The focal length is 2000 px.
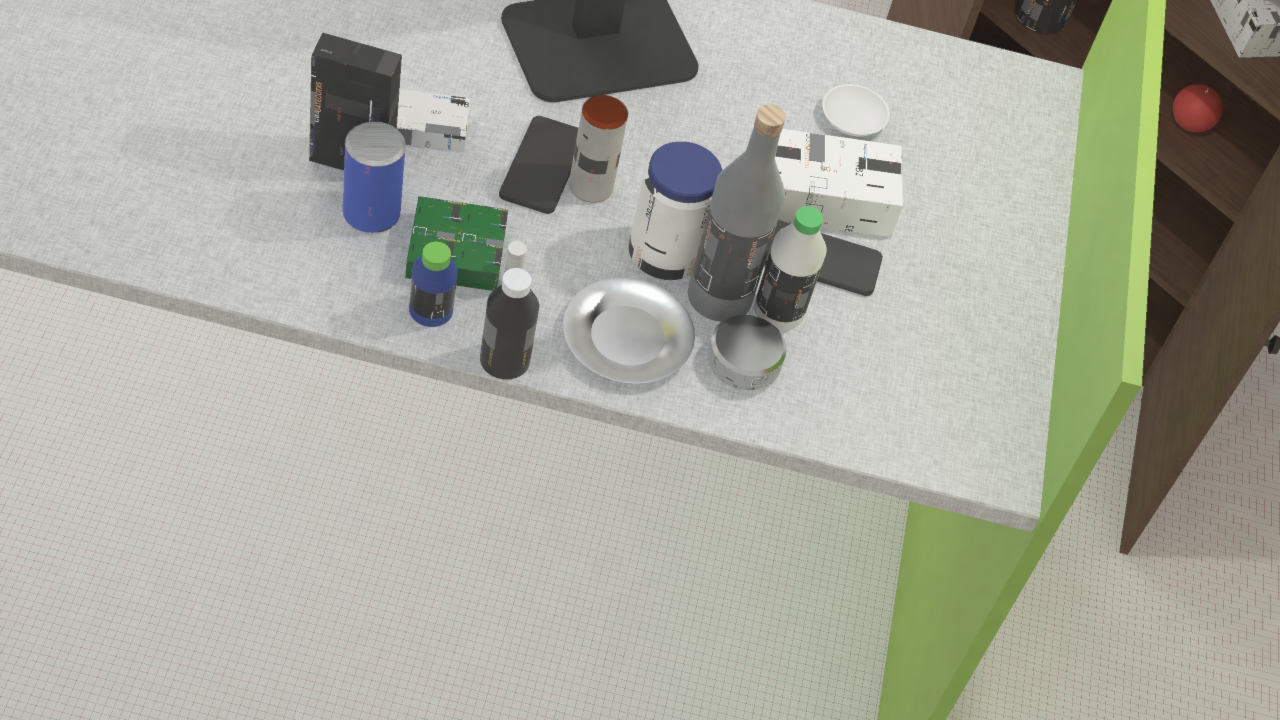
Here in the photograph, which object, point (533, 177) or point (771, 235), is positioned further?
point (533, 177)

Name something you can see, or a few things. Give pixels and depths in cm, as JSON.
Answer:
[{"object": "can", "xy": [746, 352], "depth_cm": 221.5}, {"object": "jar", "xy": [673, 209], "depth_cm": 220.2}]

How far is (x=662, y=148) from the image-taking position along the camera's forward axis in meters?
2.223

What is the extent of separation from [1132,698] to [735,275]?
1218 millimetres

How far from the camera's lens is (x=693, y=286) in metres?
2.270

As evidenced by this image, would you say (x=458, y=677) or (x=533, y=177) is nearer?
(x=533, y=177)

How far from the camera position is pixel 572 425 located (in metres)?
3.201

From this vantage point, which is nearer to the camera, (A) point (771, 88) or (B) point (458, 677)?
(A) point (771, 88)

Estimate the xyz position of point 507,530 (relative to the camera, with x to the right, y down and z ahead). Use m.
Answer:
(-0.203, 0.261, 3.066)

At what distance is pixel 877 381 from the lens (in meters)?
2.262

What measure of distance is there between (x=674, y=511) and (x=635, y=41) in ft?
2.908

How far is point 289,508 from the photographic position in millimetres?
3033

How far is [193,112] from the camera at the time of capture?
235.4cm

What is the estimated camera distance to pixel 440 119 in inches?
93.15

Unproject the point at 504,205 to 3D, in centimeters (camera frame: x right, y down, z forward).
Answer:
(-15.8, -18.0, 233.8)

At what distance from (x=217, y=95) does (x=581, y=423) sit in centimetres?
101.4

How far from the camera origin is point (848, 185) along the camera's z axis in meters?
2.356

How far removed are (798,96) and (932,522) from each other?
73.1cm
